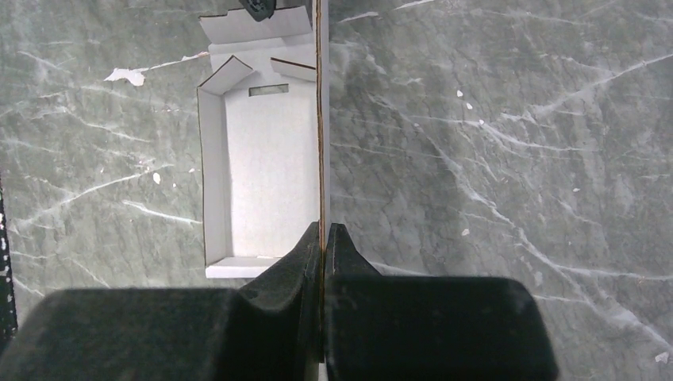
* **the box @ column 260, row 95 approach-axis distance ahead of gripper:** 12.9 cm
* **L/R of the box w.r.t. gripper:** left
